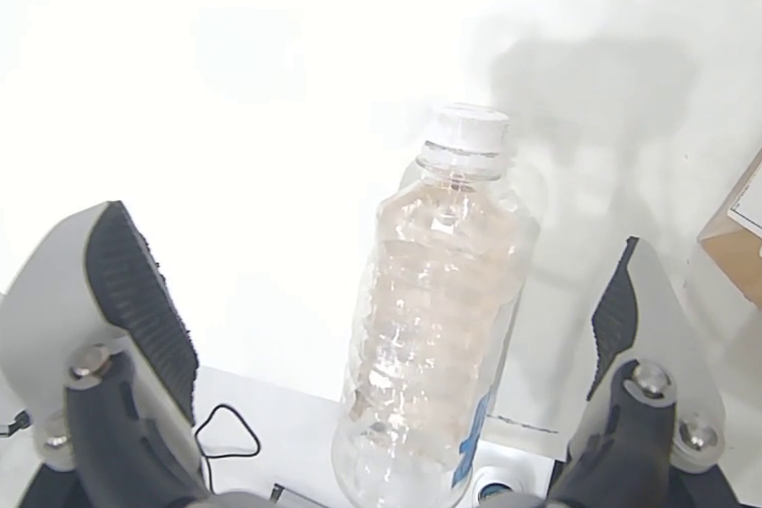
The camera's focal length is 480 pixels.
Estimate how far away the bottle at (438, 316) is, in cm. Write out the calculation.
Real span ≈ 6.0 cm
Opposite edges: (359, 295), (505, 334)
Apparent span = √((505 - 359)² + (334 - 295)²) = 151 px
Distance = focal length · real span / apparent span = 480 · 6.0 / 151 = 19.1 cm
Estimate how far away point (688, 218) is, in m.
0.20
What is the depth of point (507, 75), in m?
0.19
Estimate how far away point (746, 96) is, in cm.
17.5
